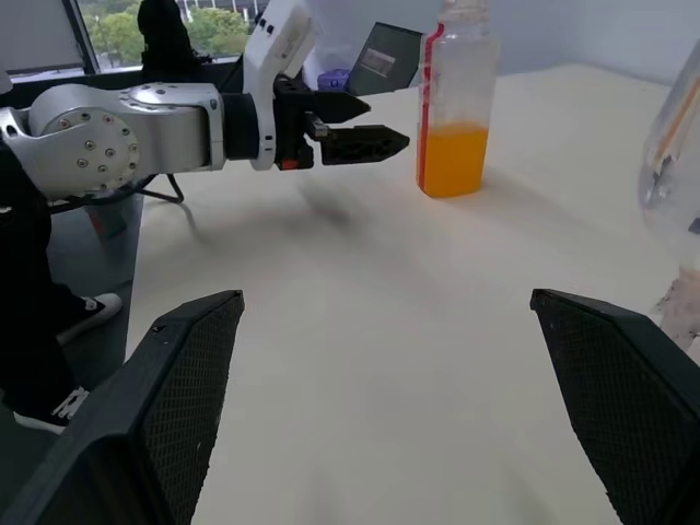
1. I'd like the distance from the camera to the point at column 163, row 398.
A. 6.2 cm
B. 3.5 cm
A
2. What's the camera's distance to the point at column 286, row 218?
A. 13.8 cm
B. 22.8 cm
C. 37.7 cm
C
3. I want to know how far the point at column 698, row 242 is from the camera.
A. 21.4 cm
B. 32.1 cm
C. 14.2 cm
C
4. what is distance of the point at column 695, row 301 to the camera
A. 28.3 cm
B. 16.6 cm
B
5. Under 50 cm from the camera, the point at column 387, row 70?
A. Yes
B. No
B
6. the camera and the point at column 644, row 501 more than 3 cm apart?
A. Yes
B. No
A
